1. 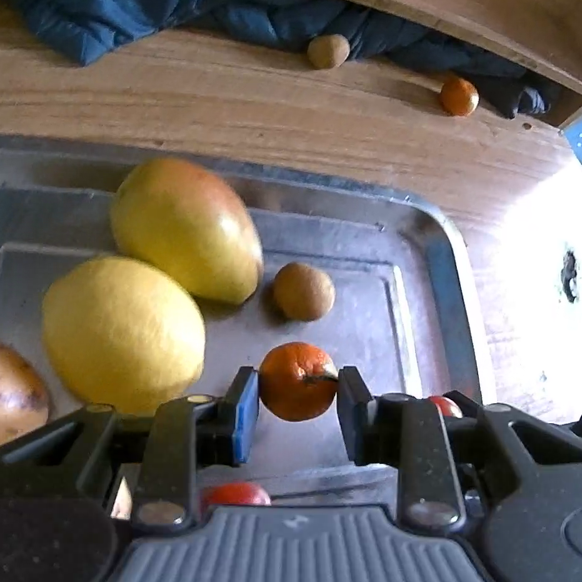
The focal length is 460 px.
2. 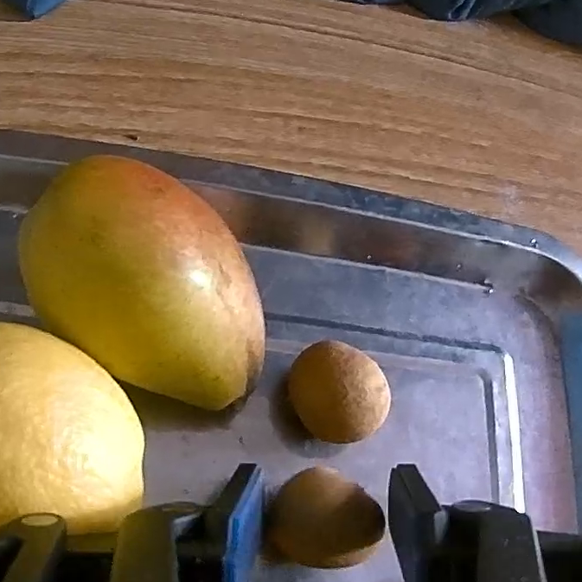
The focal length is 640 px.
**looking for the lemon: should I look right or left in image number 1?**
left

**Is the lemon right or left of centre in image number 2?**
left

